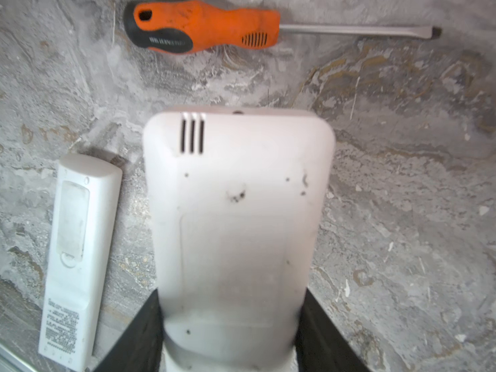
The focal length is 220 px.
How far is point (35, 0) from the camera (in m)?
0.184
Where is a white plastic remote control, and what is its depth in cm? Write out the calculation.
Position in the image: (88, 190)
Endpoints: (48, 258), (106, 267)
Apparent size = sqrt((106 - 48)^2 + (267 - 258)^2) = 59 px
True size ≈ 4.8 cm
Distance = focal length * true size / apparent size = 220 * 4.8 / 59 = 17.9 cm
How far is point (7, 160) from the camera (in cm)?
20.8
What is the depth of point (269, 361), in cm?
8.5
